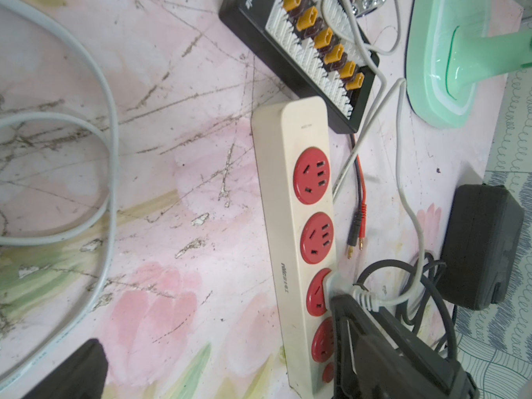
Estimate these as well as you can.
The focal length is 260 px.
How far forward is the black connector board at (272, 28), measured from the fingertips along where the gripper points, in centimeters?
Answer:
12.6 centimeters
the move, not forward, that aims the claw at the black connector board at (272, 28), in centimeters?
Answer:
2.5 centimeters right, 10.4 centimeters up
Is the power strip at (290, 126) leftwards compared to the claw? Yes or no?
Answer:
No
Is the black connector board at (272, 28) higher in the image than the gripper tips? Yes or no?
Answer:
Yes
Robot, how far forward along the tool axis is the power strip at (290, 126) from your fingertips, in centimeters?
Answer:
10.6 centimeters
